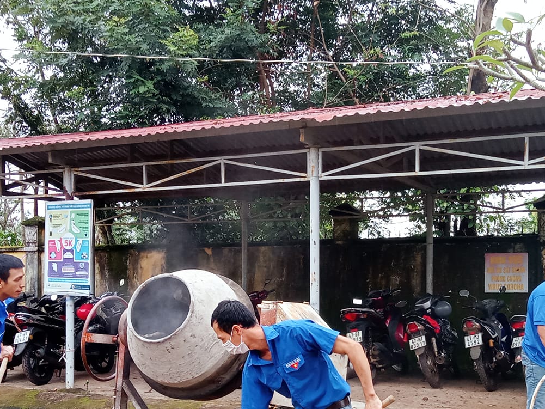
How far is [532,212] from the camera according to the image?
1019 centimetres

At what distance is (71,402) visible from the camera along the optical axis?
7865 millimetres

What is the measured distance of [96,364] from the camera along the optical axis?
9.07 meters

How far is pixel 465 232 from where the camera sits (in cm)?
1024

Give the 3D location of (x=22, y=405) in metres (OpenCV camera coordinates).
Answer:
(-2.90, 2.33, 8.05)

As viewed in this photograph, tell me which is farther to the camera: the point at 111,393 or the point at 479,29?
the point at 479,29

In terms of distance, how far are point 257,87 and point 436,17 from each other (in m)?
3.54

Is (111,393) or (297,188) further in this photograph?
(297,188)

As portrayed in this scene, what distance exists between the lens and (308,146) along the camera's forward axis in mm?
7518

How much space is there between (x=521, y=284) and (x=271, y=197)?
13.2 feet

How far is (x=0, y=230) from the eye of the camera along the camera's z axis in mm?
20100

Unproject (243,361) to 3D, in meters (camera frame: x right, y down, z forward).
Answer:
(-0.20, 1.08, 4.74)

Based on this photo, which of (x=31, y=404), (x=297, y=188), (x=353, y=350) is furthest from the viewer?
(x=297, y=188)

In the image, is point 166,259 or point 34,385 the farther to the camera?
point 166,259

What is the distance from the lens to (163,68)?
12.0m

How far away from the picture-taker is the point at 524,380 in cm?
845

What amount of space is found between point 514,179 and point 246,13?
19.1 feet

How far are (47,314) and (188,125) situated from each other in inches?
123

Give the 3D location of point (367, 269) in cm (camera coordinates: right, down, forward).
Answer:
(136, 93, 987)

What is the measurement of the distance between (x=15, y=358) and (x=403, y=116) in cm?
569

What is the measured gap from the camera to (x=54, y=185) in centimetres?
1063

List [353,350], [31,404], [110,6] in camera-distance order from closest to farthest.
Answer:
[353,350] → [31,404] → [110,6]

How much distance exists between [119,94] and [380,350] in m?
6.87
